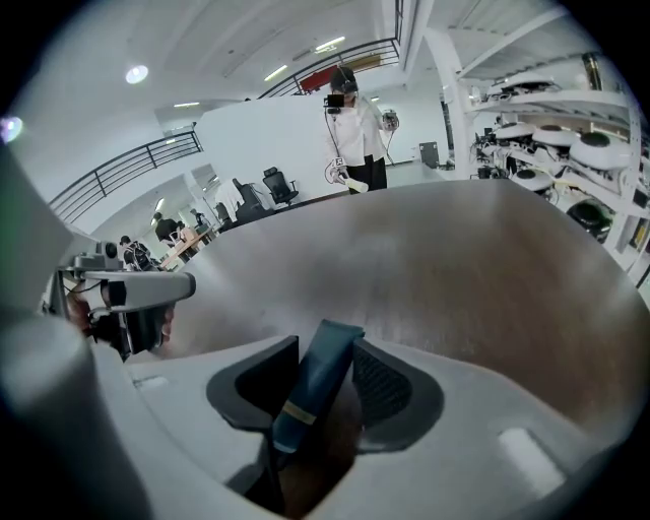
Of the surface at <359, 175> and the surface at <423, 263>, the one in front from the camera's view is the surface at <423, 263>.
The surface at <392, 323> and the surface at <423, 263> are 8 cm apart.
The scene depth at the surface at <416, 130> is 332 cm.
The surface at <392, 323> appears at a camera distance of 11 cm.
